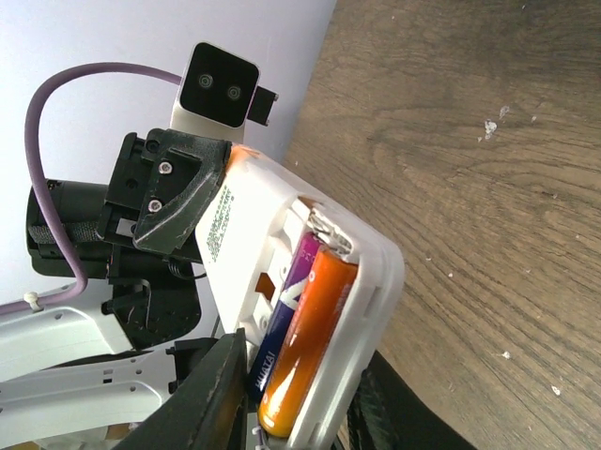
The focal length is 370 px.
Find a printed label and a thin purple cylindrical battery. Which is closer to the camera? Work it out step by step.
Printed label: at (222, 215), depth ≈ 13.9 cm
Thin purple cylindrical battery: at (264, 365), depth ≈ 8.5 cm
Depths: 8.5 < 13.9
Closer: thin purple cylindrical battery
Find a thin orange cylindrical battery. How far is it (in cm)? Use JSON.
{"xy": [332, 276], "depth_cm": 7.1}
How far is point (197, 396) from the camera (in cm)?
6.1
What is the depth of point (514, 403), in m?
0.231
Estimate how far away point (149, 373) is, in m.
0.391
